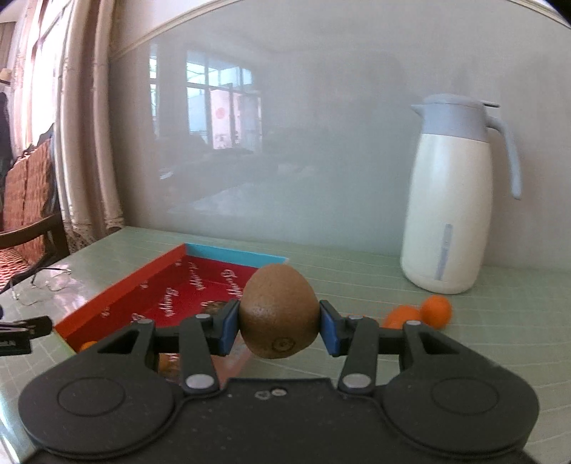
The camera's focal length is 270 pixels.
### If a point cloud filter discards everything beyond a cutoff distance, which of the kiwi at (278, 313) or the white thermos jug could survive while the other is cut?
the kiwi

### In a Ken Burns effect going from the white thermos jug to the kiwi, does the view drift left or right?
left

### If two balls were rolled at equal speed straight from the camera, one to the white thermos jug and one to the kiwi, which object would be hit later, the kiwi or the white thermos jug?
the white thermos jug

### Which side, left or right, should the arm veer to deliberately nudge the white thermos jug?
right

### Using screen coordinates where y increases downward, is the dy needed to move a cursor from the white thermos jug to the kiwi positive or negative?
positive

